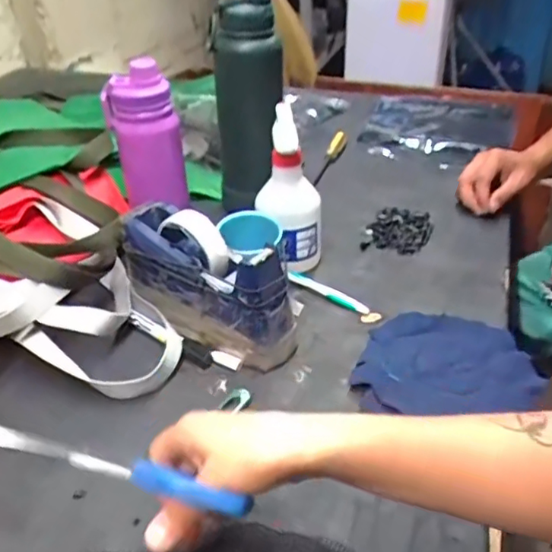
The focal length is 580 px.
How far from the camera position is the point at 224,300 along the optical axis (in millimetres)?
561

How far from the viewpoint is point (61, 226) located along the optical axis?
671mm

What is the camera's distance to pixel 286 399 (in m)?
0.55

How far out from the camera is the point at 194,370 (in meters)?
0.58

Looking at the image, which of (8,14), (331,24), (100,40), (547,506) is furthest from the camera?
(331,24)

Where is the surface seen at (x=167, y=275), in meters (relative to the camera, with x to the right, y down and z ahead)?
(-0.111, 0.000, 0.596)

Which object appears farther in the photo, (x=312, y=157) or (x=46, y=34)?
(x=46, y=34)

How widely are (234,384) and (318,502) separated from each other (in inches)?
5.89

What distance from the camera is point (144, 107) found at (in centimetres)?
68.3

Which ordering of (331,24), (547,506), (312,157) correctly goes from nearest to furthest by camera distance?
(547,506) → (312,157) → (331,24)

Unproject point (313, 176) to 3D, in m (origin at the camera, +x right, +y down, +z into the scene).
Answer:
(0.070, -0.187, 1.082)

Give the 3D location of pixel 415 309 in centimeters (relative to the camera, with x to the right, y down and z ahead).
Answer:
(15.4, 3.6, 63.9)

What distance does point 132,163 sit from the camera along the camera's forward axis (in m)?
0.72

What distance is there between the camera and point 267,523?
17.21 inches

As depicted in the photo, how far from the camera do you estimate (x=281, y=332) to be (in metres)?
0.57

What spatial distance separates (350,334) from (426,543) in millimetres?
240

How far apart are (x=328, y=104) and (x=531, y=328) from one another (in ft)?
1.86

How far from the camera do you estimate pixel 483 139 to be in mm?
1314

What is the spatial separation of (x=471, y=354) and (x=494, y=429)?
230mm

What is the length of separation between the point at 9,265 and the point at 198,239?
0.654ft

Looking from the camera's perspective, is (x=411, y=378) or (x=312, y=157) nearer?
(x=411, y=378)

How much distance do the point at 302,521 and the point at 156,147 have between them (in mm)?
465

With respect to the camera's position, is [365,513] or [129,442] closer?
[365,513]
